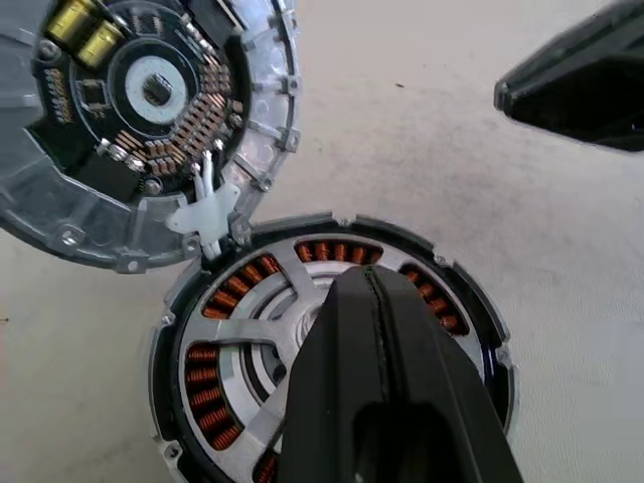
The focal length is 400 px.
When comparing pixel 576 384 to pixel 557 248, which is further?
pixel 557 248

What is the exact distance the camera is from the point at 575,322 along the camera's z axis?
16.5 centimetres

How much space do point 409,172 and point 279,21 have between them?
117 millimetres

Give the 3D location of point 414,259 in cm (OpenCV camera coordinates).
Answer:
(2.9, 0.5, 12.7)

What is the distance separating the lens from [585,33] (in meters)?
0.096

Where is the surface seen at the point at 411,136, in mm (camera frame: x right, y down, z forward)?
(50, -63, 229)

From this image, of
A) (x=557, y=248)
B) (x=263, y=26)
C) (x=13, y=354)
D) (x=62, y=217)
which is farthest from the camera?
(x=557, y=248)

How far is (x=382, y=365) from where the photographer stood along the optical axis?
0.203 ft

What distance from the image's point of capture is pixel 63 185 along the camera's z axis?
0.290ft

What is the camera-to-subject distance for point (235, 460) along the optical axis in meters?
0.100

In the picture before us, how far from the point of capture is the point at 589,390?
144mm

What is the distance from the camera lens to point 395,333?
6.5 cm

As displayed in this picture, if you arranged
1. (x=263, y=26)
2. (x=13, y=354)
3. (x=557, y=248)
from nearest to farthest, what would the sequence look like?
(x=263, y=26) < (x=13, y=354) < (x=557, y=248)

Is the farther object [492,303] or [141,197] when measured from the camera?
[492,303]

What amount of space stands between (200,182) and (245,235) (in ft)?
0.076

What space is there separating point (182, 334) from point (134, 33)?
0.260ft

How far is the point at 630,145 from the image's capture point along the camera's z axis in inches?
4.28

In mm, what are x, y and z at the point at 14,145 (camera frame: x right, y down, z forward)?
(-63, -20, 79)

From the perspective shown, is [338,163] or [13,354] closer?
[13,354]

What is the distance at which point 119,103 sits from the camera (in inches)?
3.70

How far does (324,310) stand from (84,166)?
0.066 metres

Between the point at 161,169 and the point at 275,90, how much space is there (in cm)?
4.2

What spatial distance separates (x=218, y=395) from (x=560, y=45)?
0.127 meters
